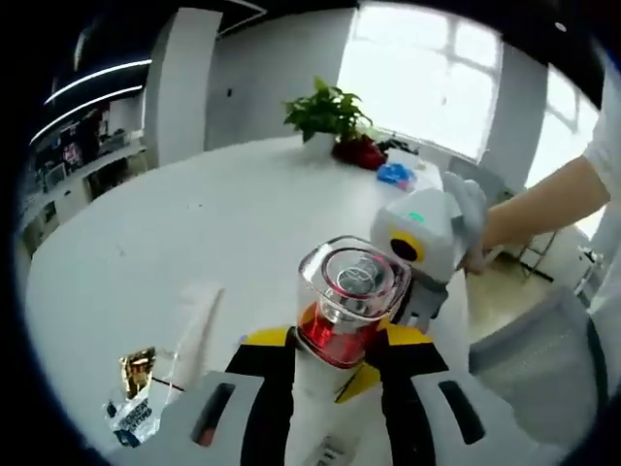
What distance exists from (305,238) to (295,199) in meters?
0.166

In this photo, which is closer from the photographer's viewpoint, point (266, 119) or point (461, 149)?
point (461, 149)

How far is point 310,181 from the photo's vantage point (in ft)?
2.051

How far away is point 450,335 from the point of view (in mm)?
229

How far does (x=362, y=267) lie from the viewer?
8.8 centimetres

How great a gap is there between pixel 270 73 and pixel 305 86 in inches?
22.54

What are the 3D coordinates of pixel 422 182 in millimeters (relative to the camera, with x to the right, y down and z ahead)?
(426, -266, 862)

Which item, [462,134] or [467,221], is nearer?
[467,221]

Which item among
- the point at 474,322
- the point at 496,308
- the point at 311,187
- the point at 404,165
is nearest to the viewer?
the point at 311,187

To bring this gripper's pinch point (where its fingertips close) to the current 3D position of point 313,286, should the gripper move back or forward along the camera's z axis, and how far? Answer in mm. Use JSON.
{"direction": "back", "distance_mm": 45}

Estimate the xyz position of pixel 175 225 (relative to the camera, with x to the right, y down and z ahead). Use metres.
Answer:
(-0.325, -0.029, 0.339)

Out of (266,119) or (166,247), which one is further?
(266,119)

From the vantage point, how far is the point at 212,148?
2.734 meters

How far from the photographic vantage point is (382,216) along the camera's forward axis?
13.6 cm

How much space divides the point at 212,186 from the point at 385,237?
0.550m

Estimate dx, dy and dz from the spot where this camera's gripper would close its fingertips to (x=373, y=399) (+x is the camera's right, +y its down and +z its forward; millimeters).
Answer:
(46, 112, 35)

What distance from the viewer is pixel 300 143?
1.214 meters

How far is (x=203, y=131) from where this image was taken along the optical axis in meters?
2.074

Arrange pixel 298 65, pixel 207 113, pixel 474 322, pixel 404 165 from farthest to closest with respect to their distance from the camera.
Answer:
pixel 207 113 > pixel 298 65 > pixel 474 322 > pixel 404 165

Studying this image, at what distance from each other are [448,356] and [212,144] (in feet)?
11.952

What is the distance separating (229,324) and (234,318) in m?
0.010

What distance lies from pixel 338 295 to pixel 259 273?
23.5 centimetres

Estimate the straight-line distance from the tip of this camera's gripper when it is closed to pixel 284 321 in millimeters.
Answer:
125

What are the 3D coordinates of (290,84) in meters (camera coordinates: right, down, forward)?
(-0.479, -1.849, 1.920)

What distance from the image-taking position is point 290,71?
5.971ft

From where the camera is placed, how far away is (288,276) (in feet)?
0.954

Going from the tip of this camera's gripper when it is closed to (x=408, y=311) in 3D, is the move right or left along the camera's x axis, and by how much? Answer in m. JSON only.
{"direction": "right", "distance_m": 0.065}
